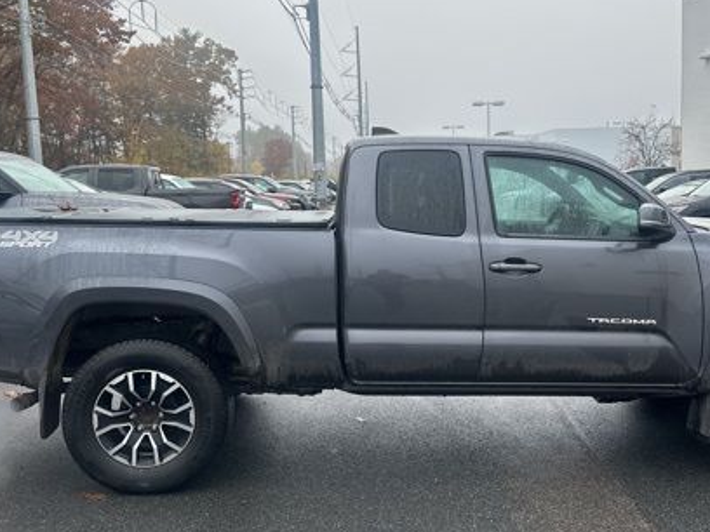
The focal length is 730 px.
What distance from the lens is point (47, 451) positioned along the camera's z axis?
470 centimetres

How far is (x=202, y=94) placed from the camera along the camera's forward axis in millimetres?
54769

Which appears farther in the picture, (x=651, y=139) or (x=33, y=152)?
(x=651, y=139)

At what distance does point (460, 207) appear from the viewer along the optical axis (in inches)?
153

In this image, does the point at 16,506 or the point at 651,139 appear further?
the point at 651,139

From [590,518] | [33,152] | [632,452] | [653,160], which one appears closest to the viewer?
[590,518]

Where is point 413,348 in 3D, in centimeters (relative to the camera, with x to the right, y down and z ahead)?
(31, 43, 384)

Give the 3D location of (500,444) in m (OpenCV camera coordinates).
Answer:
(0.92, 1.13, 4.61)

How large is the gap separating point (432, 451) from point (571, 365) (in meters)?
1.15

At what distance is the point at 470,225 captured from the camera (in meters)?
3.86

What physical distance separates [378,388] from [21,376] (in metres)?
1.86

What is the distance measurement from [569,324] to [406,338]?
866 mm

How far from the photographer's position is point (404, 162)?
399 centimetres

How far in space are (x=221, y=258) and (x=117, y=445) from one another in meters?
1.17

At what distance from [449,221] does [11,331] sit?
2.35 meters

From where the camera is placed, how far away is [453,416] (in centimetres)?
519

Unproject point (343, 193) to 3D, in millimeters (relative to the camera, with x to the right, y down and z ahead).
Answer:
(-58, -394, 3971)

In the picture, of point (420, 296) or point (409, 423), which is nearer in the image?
point (420, 296)

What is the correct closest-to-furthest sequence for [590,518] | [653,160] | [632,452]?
[590,518] → [632,452] → [653,160]

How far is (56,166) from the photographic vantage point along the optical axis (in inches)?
1693

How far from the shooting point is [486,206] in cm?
389

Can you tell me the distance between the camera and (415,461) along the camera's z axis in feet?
14.4

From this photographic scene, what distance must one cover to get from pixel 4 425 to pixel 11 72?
1341 inches
